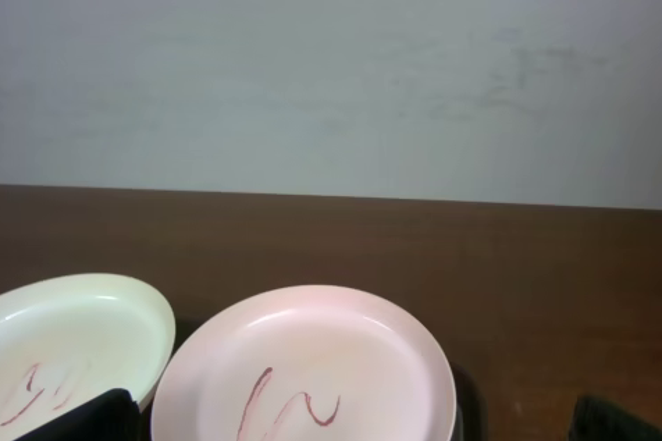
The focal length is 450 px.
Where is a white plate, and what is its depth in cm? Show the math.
Position in the image: (306, 398)
Edges: (156, 393), (454, 393)
Apparent size = 454 - 156 = 298 px
Actual size ≈ 18.2 cm
Distance from the camera = focal length × actual size / apparent size = 450 × 18.2 / 298 = 27.5 cm
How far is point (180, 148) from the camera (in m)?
0.573
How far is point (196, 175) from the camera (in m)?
0.589
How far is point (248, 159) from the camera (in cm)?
57.1
